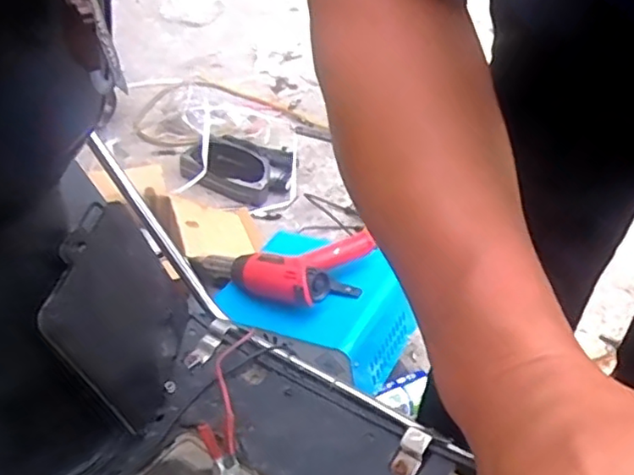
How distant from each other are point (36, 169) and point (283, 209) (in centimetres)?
88.3

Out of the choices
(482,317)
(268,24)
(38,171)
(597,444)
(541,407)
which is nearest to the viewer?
(597,444)

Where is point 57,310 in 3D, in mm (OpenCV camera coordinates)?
(-234, 66, 579)

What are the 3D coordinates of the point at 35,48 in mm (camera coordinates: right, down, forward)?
(-190, -128, 434)

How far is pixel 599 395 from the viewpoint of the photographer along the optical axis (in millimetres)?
195

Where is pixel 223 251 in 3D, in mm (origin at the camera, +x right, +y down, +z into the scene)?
(-173, 26, 1183)

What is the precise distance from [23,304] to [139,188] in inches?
25.21

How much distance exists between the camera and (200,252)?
1141 mm

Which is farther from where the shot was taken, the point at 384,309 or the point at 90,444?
the point at 384,309

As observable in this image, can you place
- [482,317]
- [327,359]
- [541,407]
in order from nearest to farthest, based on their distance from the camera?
1. [541,407]
2. [482,317]
3. [327,359]

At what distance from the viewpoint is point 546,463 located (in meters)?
0.18

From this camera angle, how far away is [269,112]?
164.7cm

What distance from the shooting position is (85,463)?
25.67 inches

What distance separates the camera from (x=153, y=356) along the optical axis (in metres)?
0.73

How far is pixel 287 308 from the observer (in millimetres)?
926

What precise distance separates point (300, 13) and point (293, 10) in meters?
0.05

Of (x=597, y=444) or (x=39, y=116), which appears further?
(x=39, y=116)

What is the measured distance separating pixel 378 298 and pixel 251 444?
344 mm

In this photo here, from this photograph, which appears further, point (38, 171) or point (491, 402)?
point (38, 171)

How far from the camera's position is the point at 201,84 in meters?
1.73

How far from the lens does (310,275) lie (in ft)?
2.92

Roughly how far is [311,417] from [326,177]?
34.94 inches

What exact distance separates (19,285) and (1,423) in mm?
131
